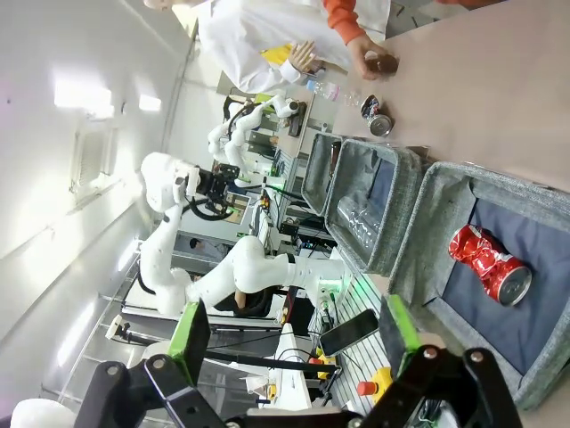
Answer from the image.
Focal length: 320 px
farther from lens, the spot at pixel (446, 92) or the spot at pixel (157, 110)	The spot at pixel (157, 110)
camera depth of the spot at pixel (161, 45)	4.05 meters
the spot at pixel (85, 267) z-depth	3.16 meters
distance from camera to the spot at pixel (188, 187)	0.85 meters
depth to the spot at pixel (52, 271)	2.37 meters
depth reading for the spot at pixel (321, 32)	1.05 meters
